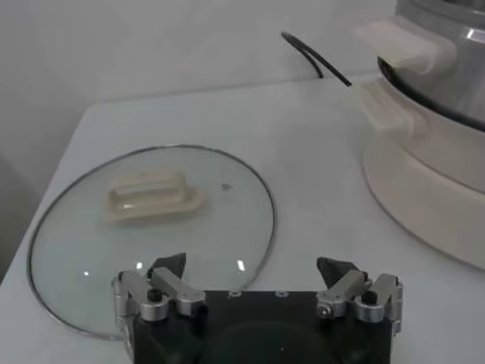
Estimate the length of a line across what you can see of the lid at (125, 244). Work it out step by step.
True size ≈ 28.5 cm
Opposite edges: (29, 283), (267, 188)
Apparent size = √((267 − 29)² + (283 − 188)²) = 256 px
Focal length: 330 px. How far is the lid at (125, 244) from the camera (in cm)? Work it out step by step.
Distance from the camera = focal length × true size / apparent size = 330 × 28.5 / 256 = 36.7 cm
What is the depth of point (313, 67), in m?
0.639
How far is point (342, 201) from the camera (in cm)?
40.5
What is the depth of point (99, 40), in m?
0.551
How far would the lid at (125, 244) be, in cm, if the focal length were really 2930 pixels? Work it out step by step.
Distance from the camera = focal length × true size / apparent size = 2930 × 28.5 / 256 = 326.2 cm
